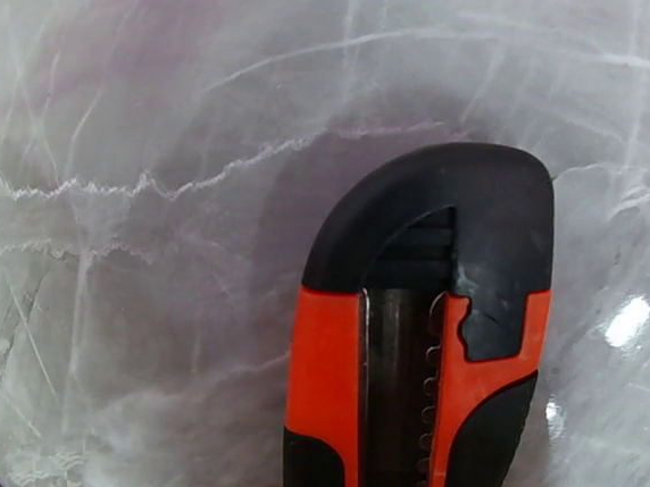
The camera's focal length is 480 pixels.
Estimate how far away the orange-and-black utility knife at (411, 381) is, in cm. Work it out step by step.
Physical size ~ 3.5 cm
Endpoints: (291, 366), (531, 396)
Apparent size = sqrt((531 - 291)**2 + (396 - 366)**2) = 242 px
Distance from the camera = focal length * physical size / apparent size = 480 * 3.5 / 242 = 6.9 cm
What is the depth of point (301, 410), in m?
0.067
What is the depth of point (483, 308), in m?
0.064
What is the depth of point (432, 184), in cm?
6.1
